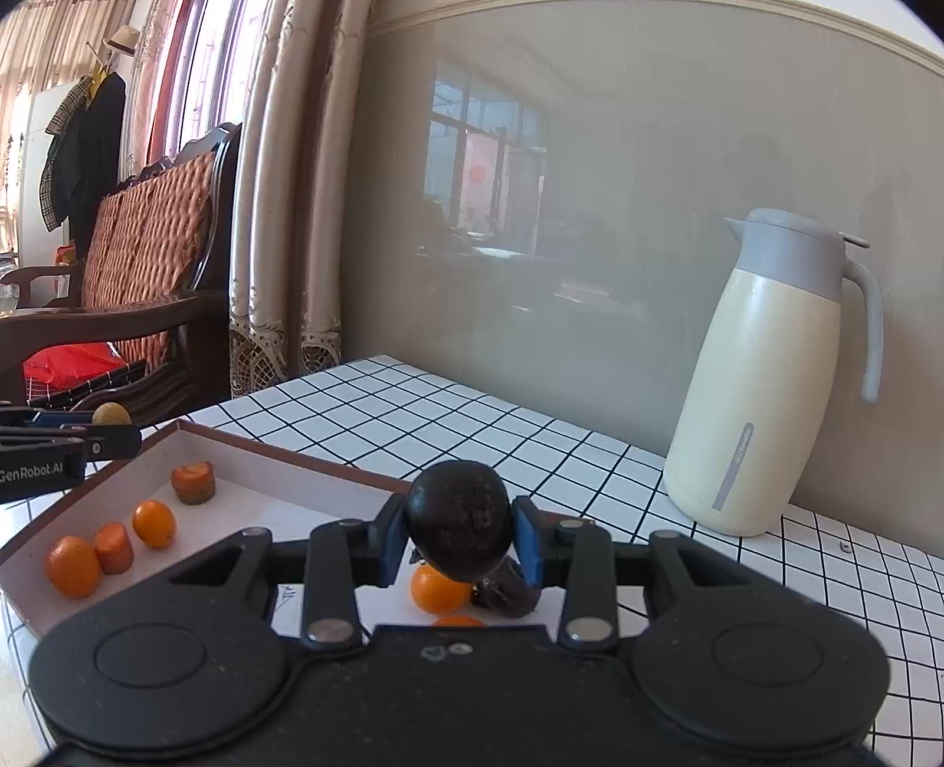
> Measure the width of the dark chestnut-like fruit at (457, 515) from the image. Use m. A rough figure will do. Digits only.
0.03
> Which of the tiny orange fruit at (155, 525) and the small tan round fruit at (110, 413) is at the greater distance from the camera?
tiny orange fruit
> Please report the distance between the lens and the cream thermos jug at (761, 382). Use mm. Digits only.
285
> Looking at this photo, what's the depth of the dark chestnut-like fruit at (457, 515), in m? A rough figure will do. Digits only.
0.13
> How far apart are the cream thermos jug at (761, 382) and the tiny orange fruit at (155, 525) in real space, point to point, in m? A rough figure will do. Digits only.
0.45
